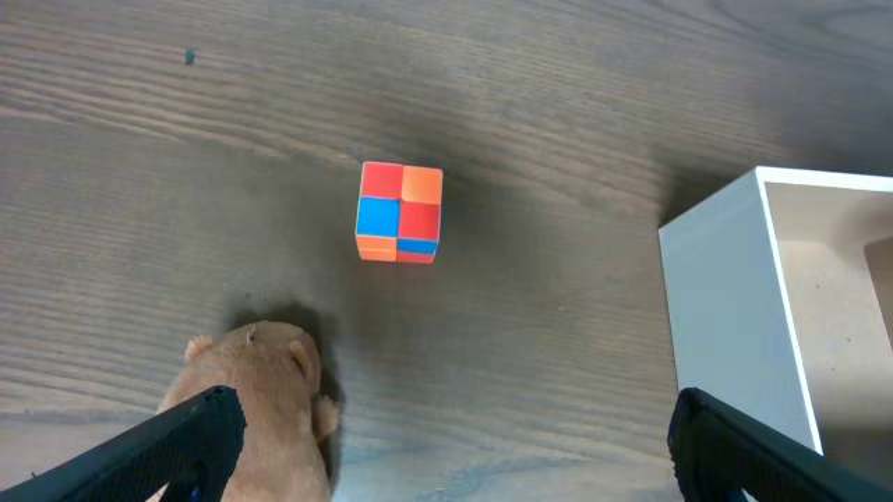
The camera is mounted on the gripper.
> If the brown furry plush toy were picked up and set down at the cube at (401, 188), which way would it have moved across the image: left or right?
right
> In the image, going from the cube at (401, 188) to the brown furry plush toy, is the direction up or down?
down
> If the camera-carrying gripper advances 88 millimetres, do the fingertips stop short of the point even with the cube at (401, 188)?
yes
